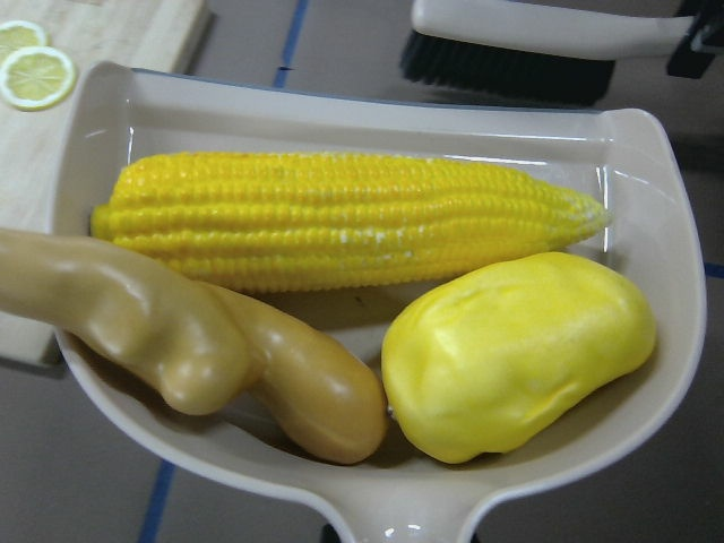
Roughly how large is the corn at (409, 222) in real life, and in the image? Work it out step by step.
True size ≈ 18.6 cm
Edge pixels: (92, 222), (606, 222)
Size in pixels = 606 - 92 = 514 px
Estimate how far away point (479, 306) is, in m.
0.165
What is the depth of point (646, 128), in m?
0.218
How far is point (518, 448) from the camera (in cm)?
16.7
